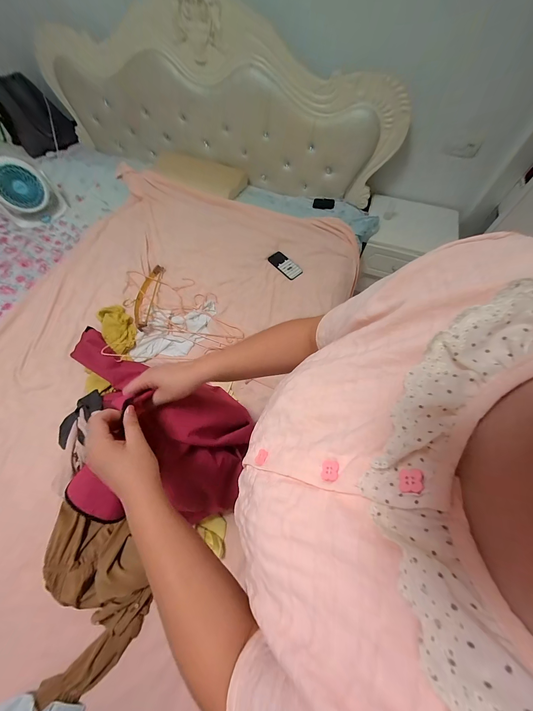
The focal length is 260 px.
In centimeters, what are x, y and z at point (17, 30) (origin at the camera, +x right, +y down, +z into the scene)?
(-105.1, -137.2, 109.9)

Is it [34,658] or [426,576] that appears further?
[34,658]

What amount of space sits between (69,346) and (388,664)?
3.560 ft

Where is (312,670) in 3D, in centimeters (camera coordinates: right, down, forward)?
(2.8, 19.3, 16.0)

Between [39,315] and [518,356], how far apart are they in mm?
1232

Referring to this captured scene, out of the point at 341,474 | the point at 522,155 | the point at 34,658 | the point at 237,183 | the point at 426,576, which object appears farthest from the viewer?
the point at 237,183

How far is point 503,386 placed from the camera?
0.15 metres

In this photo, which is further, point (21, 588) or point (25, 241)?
point (25, 241)

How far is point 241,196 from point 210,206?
163 mm

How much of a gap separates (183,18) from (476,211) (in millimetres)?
1426

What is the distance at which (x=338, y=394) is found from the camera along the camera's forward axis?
236 mm

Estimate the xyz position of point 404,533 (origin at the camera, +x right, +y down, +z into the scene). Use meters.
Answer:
(0.083, 0.107, 0.157)

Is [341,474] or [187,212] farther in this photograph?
[187,212]

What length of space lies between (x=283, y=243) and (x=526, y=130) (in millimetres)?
947

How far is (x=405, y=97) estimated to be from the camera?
0.92 m

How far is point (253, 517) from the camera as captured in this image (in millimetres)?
240

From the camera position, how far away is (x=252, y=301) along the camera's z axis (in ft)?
3.43

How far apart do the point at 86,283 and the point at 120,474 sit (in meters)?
0.94

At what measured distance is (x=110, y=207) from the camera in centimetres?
120.8

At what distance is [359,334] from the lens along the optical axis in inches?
9.88

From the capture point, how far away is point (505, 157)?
1.02 meters

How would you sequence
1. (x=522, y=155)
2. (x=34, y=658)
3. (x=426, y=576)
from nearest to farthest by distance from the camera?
(x=426, y=576), (x=34, y=658), (x=522, y=155)

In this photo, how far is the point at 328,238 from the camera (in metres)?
1.14
